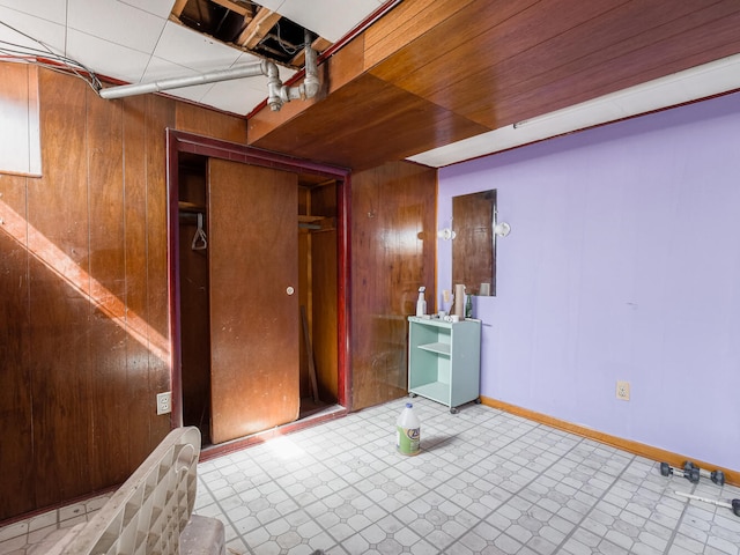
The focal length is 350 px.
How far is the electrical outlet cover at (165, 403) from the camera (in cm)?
204.5
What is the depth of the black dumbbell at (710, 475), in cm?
195.4
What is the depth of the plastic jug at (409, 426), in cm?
223.6
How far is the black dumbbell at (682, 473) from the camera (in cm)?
200.6
